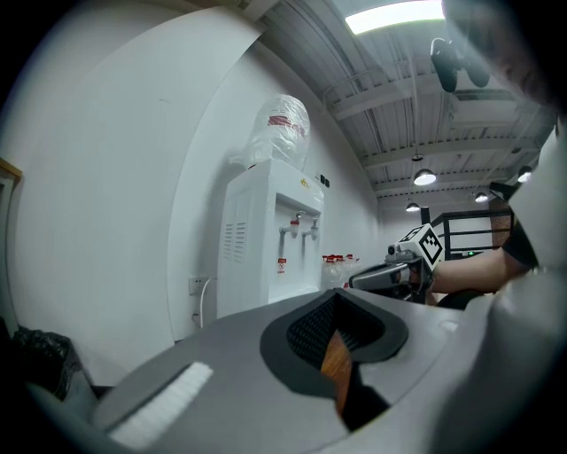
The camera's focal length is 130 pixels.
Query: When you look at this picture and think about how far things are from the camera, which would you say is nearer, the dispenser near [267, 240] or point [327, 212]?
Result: The dispenser near [267, 240].
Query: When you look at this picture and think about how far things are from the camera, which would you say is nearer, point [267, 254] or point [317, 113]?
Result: Point [267, 254].
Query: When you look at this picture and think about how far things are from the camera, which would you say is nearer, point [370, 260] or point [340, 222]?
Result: Point [340, 222].
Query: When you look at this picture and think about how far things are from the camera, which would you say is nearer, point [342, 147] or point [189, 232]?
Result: Point [189, 232].
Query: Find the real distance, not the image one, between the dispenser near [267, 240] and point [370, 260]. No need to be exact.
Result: 4.3 m.
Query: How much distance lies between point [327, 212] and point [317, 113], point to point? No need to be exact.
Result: 1.5 m.
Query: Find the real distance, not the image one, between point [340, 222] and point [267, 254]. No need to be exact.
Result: 1.7 m.
